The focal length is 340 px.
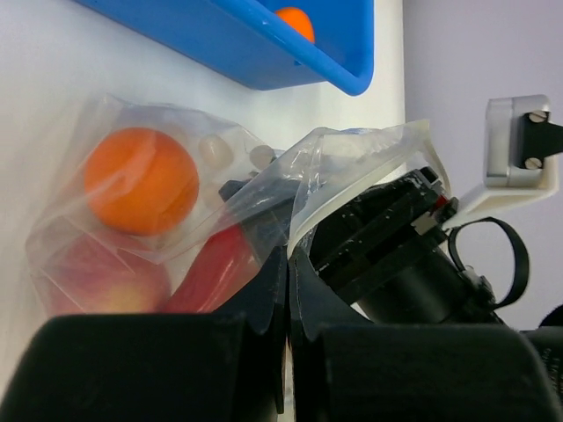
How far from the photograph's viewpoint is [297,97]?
0.452 meters

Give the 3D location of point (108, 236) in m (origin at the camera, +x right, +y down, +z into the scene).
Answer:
(-0.125, 0.017, 0.240)

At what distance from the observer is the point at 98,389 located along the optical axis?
31 millimetres

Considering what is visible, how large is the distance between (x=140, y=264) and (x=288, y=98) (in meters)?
0.282

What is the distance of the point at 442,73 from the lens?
726 mm

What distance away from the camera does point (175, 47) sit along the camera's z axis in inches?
11.83

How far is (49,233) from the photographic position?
23.0cm

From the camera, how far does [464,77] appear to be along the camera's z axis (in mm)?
697

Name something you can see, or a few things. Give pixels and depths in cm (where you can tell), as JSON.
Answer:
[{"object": "pink apple", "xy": [97, 276], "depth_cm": 23.6}, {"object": "clear bag", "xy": [189, 132]}, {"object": "orange ball", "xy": [142, 180], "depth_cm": 23.4}]

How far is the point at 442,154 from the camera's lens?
71.4cm

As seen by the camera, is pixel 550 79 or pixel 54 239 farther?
pixel 550 79

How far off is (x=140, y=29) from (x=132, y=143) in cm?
10.9

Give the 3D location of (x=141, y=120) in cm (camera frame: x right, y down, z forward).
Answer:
(-12.1, -7.6, 28.5)

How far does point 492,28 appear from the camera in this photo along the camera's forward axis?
26.38 inches

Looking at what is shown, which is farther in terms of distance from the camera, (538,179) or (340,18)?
(340,18)

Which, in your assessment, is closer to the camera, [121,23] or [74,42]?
[74,42]

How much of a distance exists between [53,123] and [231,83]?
18.2cm

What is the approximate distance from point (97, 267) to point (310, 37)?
278 millimetres
